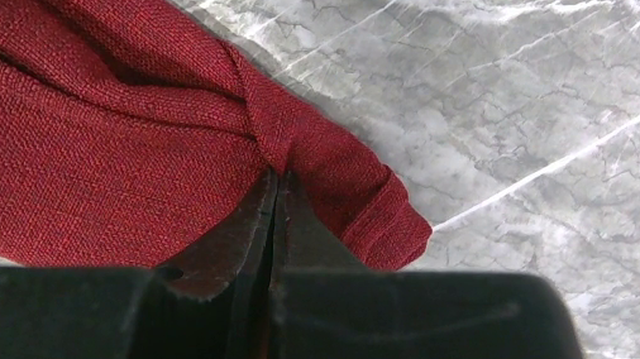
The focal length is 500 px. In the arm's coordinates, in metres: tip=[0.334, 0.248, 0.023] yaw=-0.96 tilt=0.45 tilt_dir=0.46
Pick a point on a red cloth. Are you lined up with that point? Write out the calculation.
Red cloth: at (68, 124)
Where the gripper would land: (277, 165)
Offset right in the image: about -0.056 m
Offset up in the image: about 0.022 m
Image right, in the arm's axes = (cos(yaw), sin(yaw)) = (cos(-0.96), sin(-0.96)) = (0.574, -0.819)
Image up, in the arm's axes = (-sin(yaw), cos(yaw)) = (0.819, 0.574)
Move = offset right * image right + offset up * image up = -0.056 * (0.574, -0.819) + 0.022 * (0.819, 0.574) = (-0.014, 0.058) m
Target = tip + move = (0.334, 0.248) + (-0.014, 0.058) = (0.320, 0.306) m
Length of the move = sqrt((-0.014)^2 + 0.058^2) = 0.060 m
Lined up (within 0.02 m)? 0.060 >= 0.02, so no
